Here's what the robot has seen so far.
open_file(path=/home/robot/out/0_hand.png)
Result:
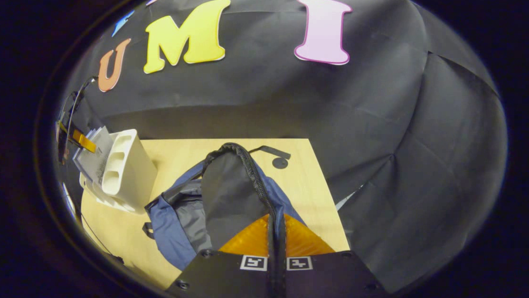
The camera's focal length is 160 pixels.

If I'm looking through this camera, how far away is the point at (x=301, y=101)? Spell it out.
fifty-one centimetres

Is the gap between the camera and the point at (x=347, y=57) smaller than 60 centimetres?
yes

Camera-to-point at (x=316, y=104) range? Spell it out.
fifty-one centimetres

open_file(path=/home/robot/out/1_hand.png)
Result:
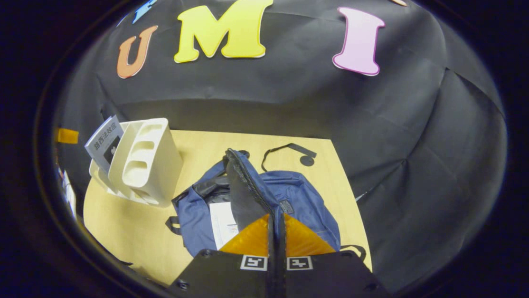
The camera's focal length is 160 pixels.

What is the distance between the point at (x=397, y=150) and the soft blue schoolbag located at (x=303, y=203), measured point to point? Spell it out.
fifty-eight centimetres

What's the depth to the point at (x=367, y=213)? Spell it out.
seventy-six centimetres

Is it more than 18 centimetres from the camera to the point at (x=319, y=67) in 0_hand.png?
yes

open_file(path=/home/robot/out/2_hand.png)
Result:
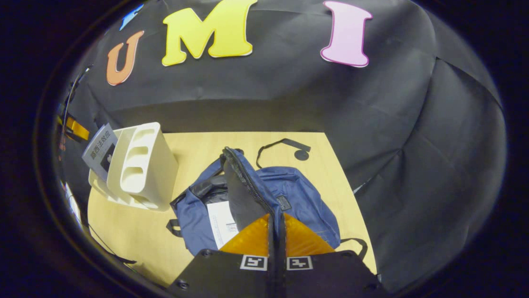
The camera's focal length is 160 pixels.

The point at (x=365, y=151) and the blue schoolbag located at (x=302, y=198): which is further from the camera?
the point at (x=365, y=151)

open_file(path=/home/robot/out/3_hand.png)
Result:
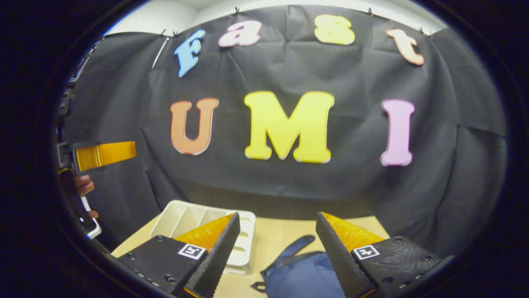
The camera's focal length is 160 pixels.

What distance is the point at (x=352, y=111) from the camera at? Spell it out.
fifty-three centimetres

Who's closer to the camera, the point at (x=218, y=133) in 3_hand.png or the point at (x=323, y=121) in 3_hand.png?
the point at (x=323, y=121) in 3_hand.png

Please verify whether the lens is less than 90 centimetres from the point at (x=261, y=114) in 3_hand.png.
yes

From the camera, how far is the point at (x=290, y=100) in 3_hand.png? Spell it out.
fifty-nine centimetres

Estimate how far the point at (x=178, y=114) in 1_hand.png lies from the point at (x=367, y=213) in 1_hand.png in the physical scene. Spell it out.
one hundred twenty-four centimetres

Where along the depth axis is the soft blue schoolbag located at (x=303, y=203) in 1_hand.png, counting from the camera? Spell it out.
thirty-seven centimetres

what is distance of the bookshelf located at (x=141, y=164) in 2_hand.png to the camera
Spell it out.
thirty-two centimetres

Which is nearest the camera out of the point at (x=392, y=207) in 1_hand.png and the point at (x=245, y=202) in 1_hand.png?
the point at (x=245, y=202) in 1_hand.png

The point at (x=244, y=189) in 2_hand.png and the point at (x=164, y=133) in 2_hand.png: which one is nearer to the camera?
the point at (x=244, y=189) in 2_hand.png

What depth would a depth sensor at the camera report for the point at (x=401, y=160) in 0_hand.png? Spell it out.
forty-nine centimetres

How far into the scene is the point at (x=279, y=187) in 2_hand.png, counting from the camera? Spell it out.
forty centimetres

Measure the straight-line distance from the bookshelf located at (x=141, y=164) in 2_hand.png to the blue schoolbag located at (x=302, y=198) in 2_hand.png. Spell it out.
forty-five centimetres

